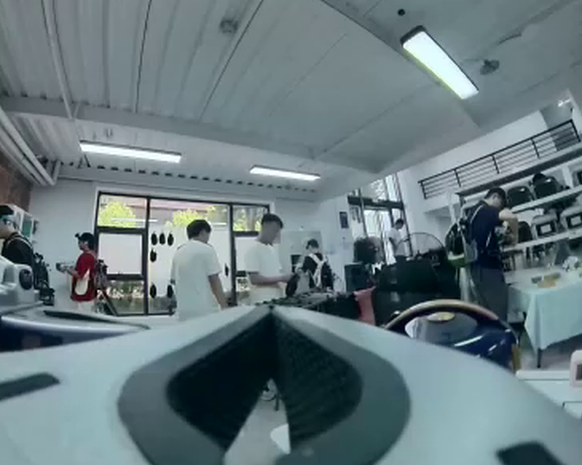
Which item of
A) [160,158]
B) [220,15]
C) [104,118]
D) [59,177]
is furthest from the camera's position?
[59,177]

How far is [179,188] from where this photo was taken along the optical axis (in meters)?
4.278

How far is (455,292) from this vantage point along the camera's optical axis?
45.72 inches

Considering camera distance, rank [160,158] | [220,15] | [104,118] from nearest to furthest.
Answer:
1. [220,15]
2. [104,118]
3. [160,158]

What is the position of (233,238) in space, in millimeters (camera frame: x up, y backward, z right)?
(-131, -4958, -1195)

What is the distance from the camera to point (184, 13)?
1172 millimetres

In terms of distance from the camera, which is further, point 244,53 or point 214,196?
point 214,196

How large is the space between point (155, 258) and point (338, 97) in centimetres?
402.8

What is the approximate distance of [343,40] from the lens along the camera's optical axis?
62.86 inches

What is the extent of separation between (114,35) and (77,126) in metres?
1.395

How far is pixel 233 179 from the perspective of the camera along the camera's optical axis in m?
4.583

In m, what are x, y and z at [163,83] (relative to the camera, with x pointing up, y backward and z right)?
(1.396, -1.830, -1.214)

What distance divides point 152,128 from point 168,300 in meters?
3.143

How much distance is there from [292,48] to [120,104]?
6.261 ft

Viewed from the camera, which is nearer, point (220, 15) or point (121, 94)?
point (220, 15)

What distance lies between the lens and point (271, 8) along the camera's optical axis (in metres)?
1.259

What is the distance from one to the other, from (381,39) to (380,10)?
0.235 metres

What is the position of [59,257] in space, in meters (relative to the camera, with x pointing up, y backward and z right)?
(-0.562, -3.035, -3.796)

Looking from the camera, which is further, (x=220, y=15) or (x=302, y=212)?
(x=302, y=212)

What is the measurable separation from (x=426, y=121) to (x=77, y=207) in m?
5.724

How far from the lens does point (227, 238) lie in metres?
4.911

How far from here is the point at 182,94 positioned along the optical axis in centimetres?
203.4

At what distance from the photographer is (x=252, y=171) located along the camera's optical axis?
3.394m
